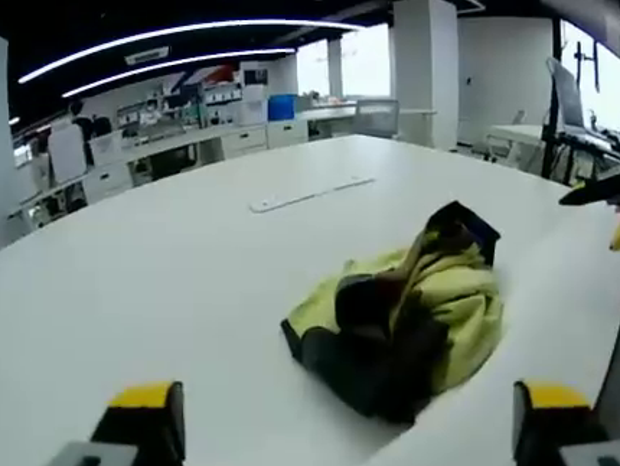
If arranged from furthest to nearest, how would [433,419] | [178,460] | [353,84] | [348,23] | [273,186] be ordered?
[353,84], [348,23], [273,186], [433,419], [178,460]

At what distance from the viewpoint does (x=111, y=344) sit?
28.4 centimetres

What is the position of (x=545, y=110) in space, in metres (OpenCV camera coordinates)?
(3.646, -2.077, 3.469)

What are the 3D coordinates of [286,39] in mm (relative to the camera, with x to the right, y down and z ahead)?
(-715, -4769, 6412)

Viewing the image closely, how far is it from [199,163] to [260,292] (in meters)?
3.08

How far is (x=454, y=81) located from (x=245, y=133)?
367.4 cm

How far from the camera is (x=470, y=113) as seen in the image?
182.43 inches

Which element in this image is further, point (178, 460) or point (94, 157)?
point (94, 157)

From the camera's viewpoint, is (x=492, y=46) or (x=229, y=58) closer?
(x=492, y=46)

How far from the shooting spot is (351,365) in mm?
196

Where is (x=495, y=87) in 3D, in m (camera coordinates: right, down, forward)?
(3.069, -2.601, 4.082)

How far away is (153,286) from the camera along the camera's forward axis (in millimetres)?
387

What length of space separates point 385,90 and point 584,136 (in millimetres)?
5439

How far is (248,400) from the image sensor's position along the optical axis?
218 millimetres

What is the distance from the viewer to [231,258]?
0.43m

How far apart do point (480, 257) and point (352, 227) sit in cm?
23.0

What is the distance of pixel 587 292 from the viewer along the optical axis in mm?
260

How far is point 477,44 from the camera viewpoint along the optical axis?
4.02 metres

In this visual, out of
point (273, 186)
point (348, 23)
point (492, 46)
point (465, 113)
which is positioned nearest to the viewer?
point (273, 186)

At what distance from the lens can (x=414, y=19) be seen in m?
3.70

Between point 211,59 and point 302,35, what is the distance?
7.306 feet

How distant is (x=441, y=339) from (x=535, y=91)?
535.9 cm

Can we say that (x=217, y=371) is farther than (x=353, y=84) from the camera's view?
No
